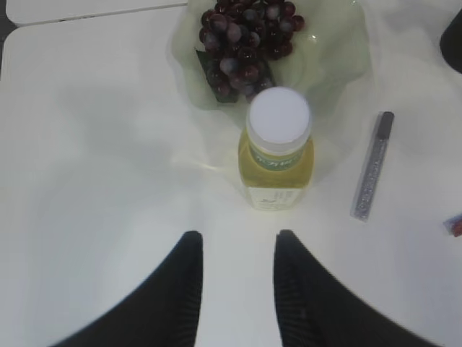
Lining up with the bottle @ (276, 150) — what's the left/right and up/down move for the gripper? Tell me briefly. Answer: Roughly 2.6 centimetres to the right and 0.0 centimetres up.
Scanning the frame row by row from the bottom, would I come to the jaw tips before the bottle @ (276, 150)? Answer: Yes.
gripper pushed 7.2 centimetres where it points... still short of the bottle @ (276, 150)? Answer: Yes
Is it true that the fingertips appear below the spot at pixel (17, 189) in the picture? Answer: Yes.
